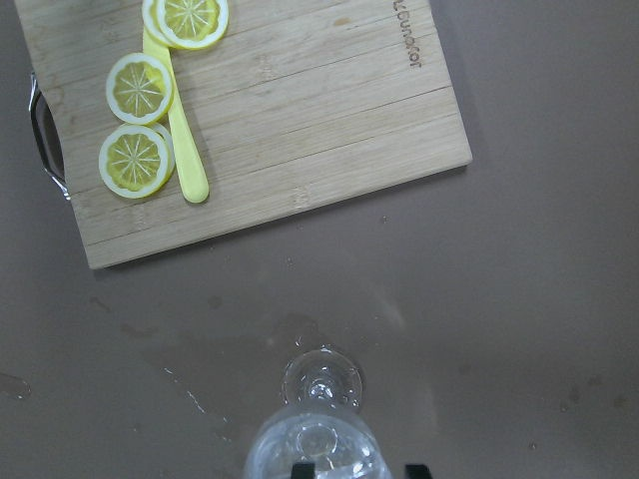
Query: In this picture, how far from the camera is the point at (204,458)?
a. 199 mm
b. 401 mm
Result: b. 401 mm
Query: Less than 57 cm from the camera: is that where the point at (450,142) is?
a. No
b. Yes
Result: b. Yes
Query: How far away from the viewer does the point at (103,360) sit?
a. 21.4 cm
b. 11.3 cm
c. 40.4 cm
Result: c. 40.4 cm
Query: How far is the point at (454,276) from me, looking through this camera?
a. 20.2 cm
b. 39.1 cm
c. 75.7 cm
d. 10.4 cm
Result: b. 39.1 cm
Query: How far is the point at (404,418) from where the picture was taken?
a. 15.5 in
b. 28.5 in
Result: a. 15.5 in
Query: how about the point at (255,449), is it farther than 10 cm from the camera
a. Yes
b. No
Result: a. Yes
